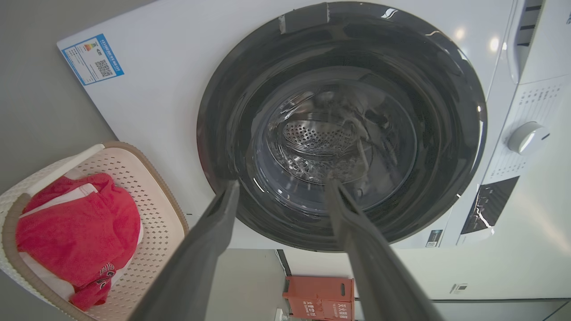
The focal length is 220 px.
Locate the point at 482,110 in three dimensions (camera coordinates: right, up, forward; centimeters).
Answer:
(28.4, 6.1, 29.9)

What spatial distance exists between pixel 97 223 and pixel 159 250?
126 mm

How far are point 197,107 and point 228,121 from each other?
55 millimetres

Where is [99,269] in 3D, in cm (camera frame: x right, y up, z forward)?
(-25.7, -16.3, 29.3)

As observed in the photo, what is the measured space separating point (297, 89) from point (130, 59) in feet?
0.847

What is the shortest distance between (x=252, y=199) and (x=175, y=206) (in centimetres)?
13.4

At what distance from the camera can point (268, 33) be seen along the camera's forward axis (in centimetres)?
27.0

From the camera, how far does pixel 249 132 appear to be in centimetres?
37.2

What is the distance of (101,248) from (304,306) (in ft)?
3.817

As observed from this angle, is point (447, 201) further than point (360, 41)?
Yes

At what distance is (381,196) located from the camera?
0.434m

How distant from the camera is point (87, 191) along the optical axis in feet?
0.972

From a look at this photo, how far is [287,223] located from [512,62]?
447 mm

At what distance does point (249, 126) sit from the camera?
1.198 feet

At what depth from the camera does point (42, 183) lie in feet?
0.684

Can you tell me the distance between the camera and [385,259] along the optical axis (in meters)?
0.062

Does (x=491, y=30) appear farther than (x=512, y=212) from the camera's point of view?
No

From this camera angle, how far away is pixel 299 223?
1.517ft

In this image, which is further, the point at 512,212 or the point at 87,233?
the point at 512,212

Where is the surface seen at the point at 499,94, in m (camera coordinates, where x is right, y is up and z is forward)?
(0.321, 0.086, 0.308)

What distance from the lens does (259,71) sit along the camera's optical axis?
306mm
